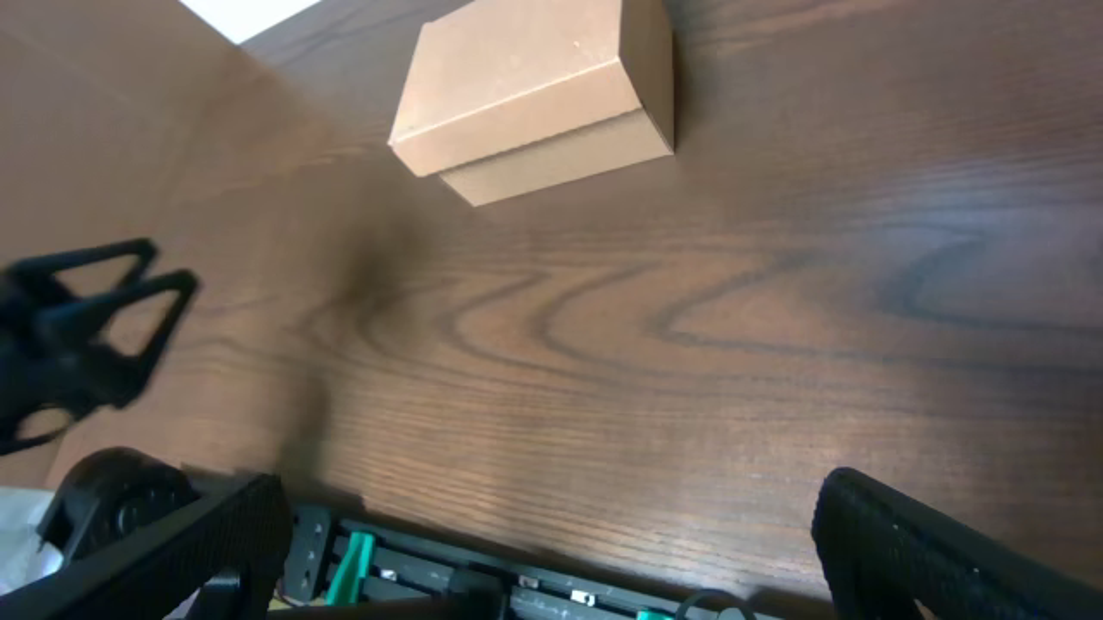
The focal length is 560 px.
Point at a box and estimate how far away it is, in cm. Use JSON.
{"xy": [538, 102], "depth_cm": 37.4}
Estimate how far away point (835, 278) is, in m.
0.33
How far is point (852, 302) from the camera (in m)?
0.32
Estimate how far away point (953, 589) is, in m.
0.06
